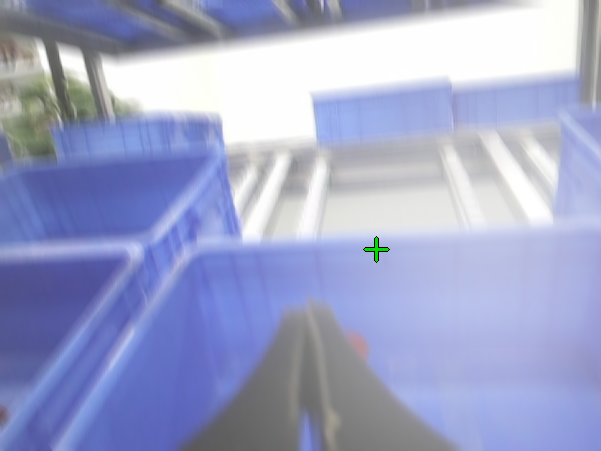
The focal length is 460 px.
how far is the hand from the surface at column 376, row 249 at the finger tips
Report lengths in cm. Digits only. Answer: 36.1
